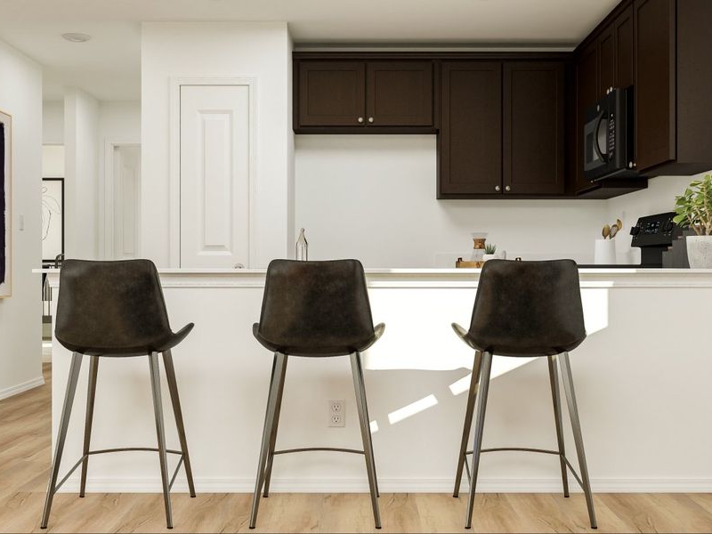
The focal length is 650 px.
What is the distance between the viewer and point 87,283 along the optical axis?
2.34 metres

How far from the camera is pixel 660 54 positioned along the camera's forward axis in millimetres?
3207

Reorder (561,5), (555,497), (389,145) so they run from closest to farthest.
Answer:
(555,497) → (561,5) → (389,145)

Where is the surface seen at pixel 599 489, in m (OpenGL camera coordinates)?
(1.03, -0.95, -2.74)

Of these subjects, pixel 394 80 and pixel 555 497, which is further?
pixel 394 80

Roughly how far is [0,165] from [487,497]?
397 cm

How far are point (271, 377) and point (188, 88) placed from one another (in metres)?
2.40

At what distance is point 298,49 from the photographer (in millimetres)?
4643

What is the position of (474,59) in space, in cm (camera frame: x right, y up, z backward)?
(83, 145, -452)

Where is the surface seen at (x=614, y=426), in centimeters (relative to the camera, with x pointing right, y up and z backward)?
(110, -68, -275)

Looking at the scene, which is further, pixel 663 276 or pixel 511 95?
pixel 511 95

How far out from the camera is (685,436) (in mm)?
2743

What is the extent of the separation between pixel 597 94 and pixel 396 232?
1649mm

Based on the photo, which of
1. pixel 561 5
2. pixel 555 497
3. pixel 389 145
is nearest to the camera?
pixel 555 497

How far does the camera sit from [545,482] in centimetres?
274

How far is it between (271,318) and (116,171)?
475 centimetres

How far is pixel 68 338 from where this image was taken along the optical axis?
7.76 feet

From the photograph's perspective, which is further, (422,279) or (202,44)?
(202,44)

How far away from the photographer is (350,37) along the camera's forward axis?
14.6 feet

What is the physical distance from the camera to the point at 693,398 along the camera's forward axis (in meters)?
2.74

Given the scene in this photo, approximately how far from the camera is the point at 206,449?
9.00ft

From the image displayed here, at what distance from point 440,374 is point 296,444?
0.68 metres

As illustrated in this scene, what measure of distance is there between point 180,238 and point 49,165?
13.2ft
